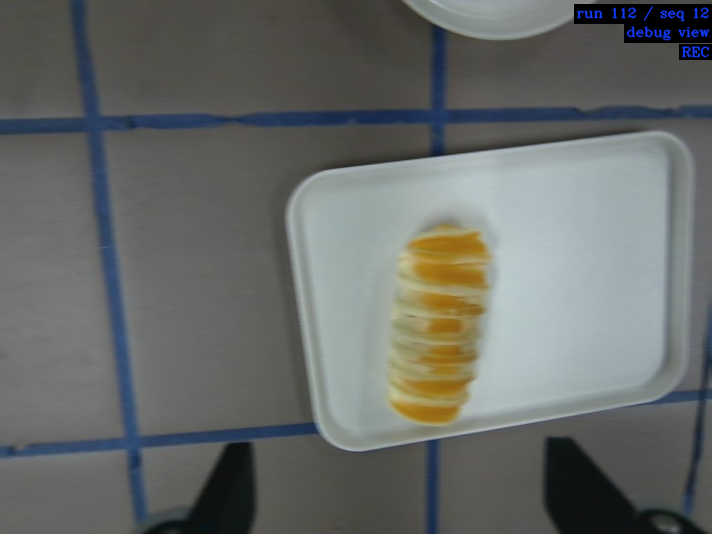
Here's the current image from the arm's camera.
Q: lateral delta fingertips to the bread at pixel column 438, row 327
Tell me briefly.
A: Approximately 1.7 in right.
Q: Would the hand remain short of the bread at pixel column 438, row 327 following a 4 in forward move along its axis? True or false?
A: True.
